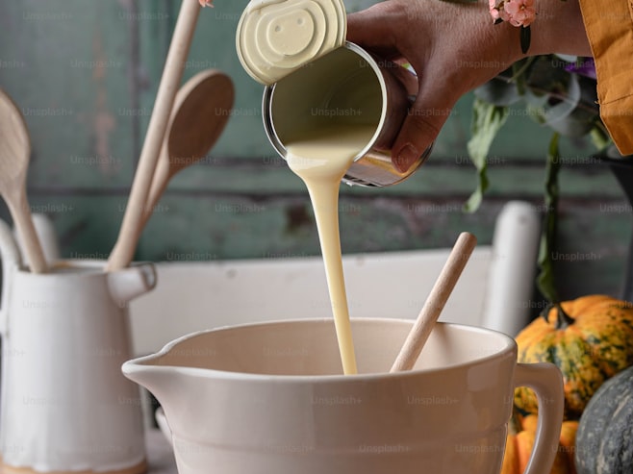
What's the spatial distance between the wooden spoon at [191, 129] and the pitcher handle at [539, 452] in cm?
Answer: 41.9
The spot at pixel [566, 13] or the orange and green striped pumpkin at [584, 346]: which one is nearer the camera?
Answer: spot at pixel [566, 13]
How do the pitcher handle at [539, 452] and the wooden spoon at [191, 129] compare, which is closer to the camera?
Answer: pitcher handle
